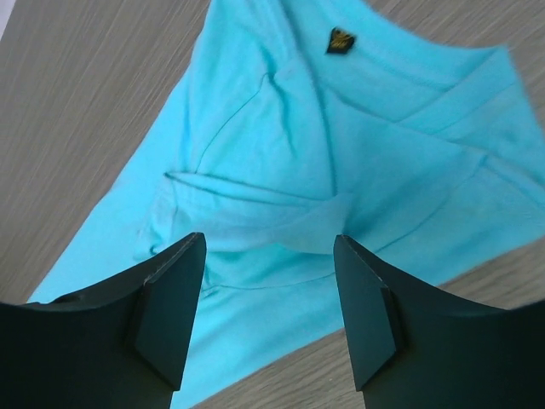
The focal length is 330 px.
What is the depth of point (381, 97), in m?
0.19
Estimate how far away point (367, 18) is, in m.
0.20
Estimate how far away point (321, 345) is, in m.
0.22
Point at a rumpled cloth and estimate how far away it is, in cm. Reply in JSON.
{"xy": [341, 128], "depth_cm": 20.5}
